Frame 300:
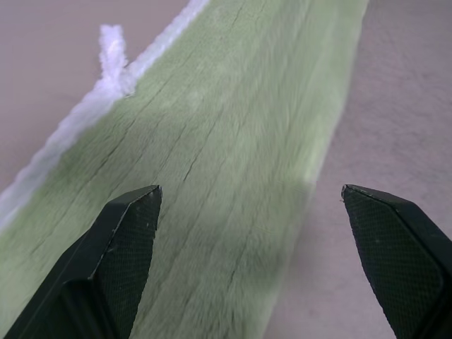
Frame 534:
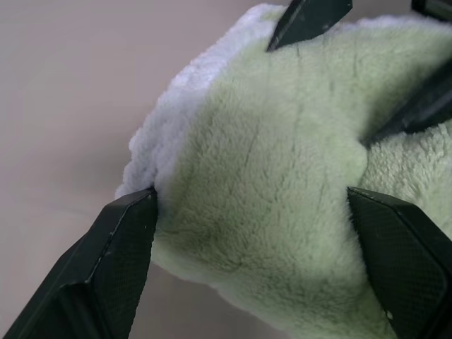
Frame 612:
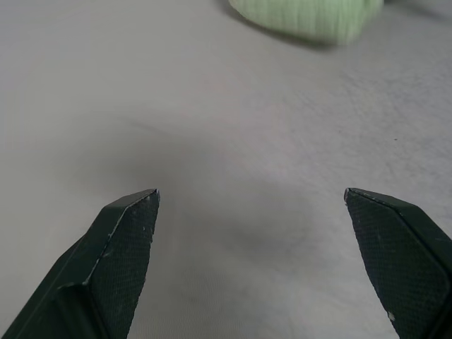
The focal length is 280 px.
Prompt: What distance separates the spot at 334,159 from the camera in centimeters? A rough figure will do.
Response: Approximately 16 cm.

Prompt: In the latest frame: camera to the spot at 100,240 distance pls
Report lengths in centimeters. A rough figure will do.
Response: Approximately 6 cm.

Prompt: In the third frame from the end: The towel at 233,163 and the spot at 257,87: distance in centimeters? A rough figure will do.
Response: Approximately 6 cm.

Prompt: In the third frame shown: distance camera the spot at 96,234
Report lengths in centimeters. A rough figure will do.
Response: Approximately 7 cm.

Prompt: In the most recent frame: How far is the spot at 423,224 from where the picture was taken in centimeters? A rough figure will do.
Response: Approximately 7 cm.

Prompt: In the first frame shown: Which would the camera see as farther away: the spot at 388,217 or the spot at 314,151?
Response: The spot at 314,151.

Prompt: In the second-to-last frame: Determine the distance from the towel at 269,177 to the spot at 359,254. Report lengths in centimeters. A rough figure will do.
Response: Approximately 4 cm.

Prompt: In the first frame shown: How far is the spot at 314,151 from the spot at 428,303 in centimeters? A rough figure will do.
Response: Approximately 11 cm.

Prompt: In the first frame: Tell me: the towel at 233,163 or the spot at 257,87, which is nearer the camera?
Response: The towel at 233,163.

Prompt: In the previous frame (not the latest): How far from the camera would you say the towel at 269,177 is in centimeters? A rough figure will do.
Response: Approximately 9 cm.

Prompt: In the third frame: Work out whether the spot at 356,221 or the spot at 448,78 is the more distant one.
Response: The spot at 448,78.

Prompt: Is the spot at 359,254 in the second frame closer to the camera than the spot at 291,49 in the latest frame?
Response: Yes.

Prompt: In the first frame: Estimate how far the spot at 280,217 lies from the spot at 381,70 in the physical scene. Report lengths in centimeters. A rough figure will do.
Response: Approximately 14 cm.

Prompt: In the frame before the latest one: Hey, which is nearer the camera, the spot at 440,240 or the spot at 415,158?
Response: The spot at 440,240.

